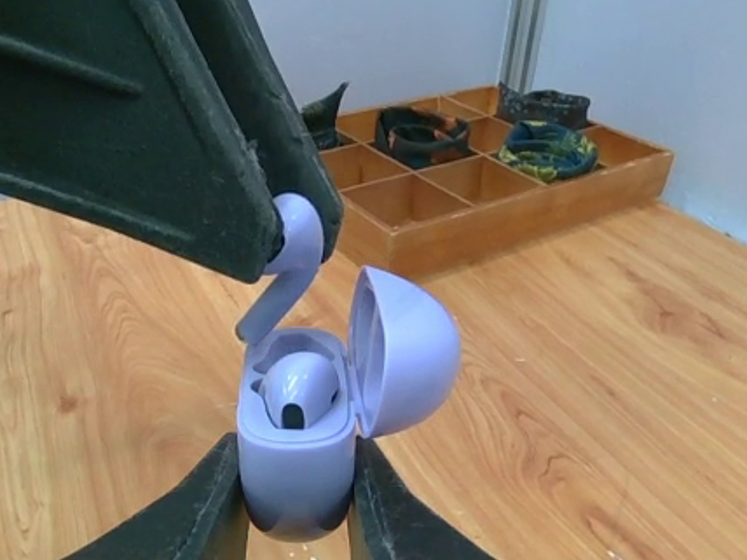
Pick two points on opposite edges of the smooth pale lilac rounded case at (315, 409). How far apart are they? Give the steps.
Physical size ≈ 4.6 cm
Endpoints: (245, 493), (419, 288)
Size in pixels = √((419 − 245)² + (493 − 288)²) = 269 px
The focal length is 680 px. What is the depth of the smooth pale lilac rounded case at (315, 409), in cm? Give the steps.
Distance = focal length × physical size / size in pixels = 680 × 4.6 / 269 = 11.6 cm
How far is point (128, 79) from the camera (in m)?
0.111
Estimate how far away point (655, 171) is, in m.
0.660
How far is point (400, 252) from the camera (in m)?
0.529
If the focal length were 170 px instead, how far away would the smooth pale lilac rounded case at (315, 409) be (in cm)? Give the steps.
Distance = focal length × physical size / size in pixels = 170 × 4.6 / 269 = 2.9 cm
